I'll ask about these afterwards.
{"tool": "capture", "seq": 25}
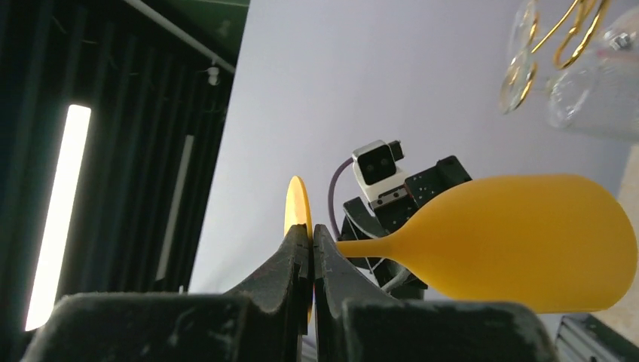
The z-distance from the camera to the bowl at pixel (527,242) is 6 inches.
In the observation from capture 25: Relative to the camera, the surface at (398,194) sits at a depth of 15 inches.
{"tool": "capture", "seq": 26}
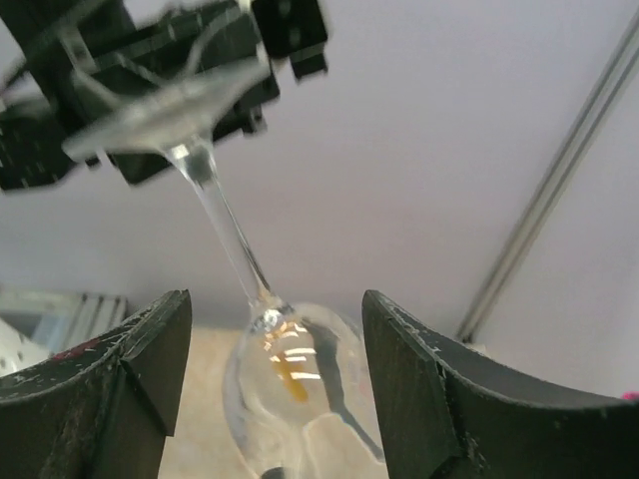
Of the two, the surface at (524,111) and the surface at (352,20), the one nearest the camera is the surface at (352,20).
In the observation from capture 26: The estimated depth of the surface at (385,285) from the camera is 35 inches.
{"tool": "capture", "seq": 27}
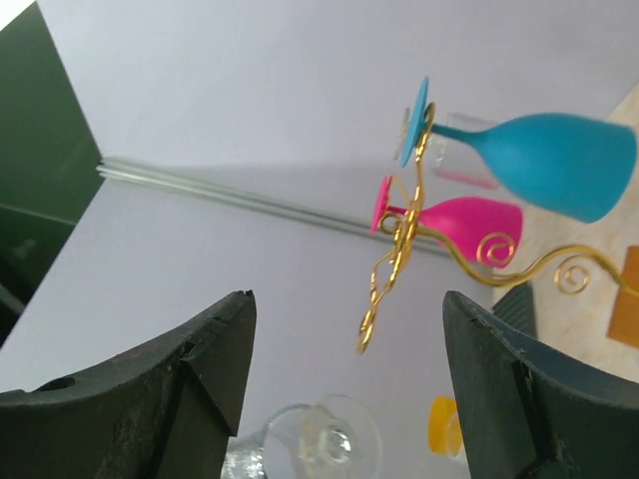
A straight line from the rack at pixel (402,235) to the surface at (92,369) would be 13 inches long.
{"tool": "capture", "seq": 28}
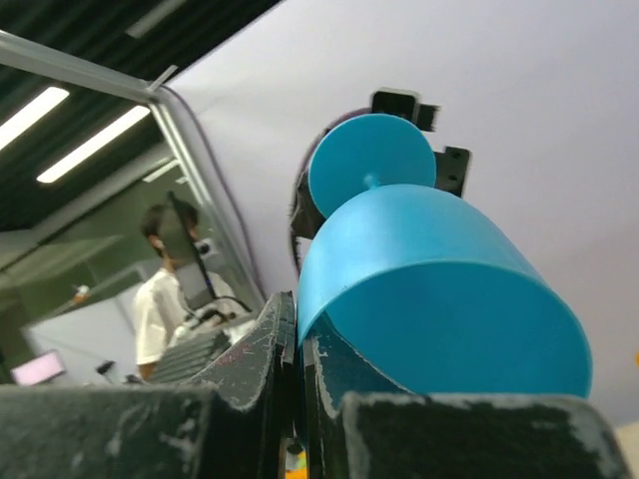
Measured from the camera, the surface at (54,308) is 157 inches away.
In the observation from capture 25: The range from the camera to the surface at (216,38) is 92 inches.
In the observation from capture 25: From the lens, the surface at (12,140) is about 55 inches away.
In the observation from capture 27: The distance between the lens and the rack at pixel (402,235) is 16 inches.
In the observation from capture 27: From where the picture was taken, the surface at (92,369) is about 3 inches away.
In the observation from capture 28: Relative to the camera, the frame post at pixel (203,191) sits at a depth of 35 inches.
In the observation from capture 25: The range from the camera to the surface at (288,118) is 35 inches.
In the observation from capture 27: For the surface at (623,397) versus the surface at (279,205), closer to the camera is the surface at (623,397).
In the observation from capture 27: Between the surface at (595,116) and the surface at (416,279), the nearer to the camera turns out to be the surface at (595,116).
